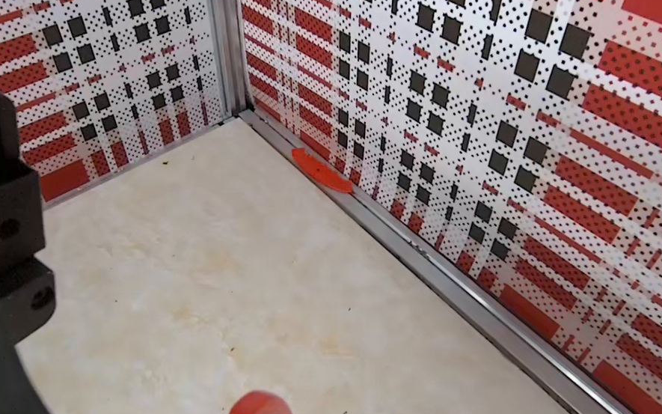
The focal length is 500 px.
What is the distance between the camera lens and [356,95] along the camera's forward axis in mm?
629

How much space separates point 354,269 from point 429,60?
227mm

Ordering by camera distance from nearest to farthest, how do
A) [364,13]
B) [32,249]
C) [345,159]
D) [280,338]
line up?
[32,249], [280,338], [364,13], [345,159]

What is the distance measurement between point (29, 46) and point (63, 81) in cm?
5.9

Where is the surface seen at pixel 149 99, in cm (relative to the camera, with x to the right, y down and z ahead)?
(-27.0, -14.8, 73.4)

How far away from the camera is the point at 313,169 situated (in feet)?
2.351

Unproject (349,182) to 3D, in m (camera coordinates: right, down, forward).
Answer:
(0.024, -0.032, 0.713)

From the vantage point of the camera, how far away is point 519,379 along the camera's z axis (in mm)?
499

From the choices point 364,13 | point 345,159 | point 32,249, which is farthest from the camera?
point 345,159

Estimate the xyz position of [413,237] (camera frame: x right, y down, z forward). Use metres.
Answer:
(0.102, 0.037, 0.646)

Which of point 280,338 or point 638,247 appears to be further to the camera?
point 280,338

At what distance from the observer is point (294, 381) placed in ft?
1.599

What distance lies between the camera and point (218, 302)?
0.547 metres

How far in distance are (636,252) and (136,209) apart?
547mm

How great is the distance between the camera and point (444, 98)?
0.525 meters

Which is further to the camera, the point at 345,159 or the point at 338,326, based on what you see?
the point at 345,159

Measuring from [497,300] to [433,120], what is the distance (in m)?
0.206

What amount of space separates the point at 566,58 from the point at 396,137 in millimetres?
229

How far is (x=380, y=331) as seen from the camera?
0.529 meters

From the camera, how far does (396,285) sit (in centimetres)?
56.9

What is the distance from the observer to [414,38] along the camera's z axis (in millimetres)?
520

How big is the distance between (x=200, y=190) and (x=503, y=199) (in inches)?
14.80

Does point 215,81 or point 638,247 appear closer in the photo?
point 638,247
